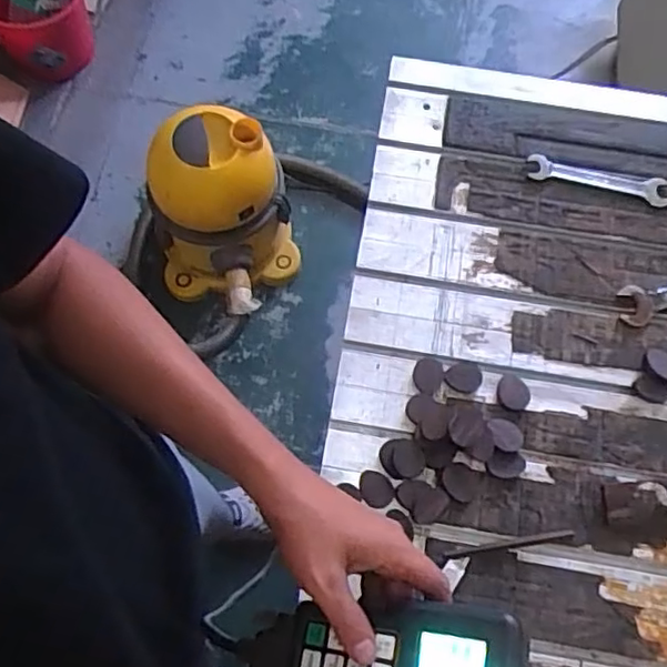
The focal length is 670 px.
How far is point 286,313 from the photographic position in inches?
64.07

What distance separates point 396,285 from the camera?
0.854 meters

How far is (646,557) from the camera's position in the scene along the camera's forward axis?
74.0cm

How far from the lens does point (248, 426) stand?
44.8 centimetres

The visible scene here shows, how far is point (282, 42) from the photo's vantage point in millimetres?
1944

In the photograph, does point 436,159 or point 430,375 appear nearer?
point 430,375

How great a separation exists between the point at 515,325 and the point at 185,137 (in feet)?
2.767

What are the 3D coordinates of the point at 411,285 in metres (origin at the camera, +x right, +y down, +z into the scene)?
(0.098, -0.060, 0.854)

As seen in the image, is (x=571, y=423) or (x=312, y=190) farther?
(x=312, y=190)

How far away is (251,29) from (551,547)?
1729 millimetres

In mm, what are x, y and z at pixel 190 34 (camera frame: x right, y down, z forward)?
(-418, -871, 1973)

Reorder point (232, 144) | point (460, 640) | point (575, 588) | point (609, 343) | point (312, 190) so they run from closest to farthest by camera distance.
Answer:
point (460, 640), point (575, 588), point (609, 343), point (232, 144), point (312, 190)

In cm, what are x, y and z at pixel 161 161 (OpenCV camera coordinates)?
(-35.7, -35.7, 140.3)

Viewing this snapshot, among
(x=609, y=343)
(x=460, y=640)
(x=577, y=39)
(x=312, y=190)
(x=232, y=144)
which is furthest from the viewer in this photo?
(x=577, y=39)

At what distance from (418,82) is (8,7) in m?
1.207

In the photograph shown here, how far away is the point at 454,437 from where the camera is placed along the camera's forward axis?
0.745m

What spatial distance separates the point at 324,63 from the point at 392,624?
6.039ft

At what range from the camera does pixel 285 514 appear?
41.5 cm

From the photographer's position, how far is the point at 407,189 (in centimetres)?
90.6

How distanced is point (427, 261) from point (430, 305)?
63mm

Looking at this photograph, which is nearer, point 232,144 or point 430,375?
point 430,375

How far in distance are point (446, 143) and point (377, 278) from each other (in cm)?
23.0

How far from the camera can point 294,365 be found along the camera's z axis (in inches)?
63.65
